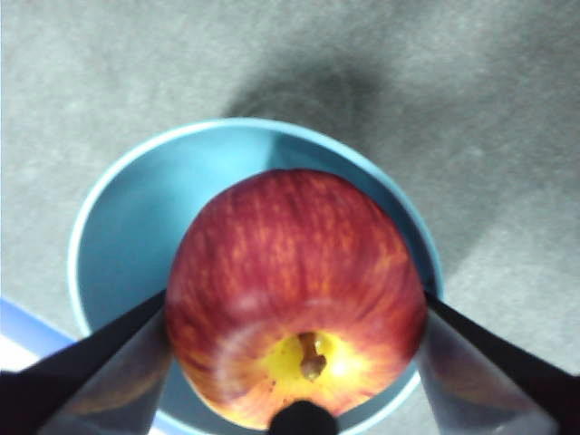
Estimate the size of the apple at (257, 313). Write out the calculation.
Physical size ≈ 6.2 cm
Edges: (175, 353), (404, 243)
Apparent size = sqrt((404 - 175)^2 + (353 - 243)^2) = 254 px
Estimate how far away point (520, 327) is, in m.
0.19
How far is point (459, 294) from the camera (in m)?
0.19
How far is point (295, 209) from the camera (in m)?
0.09
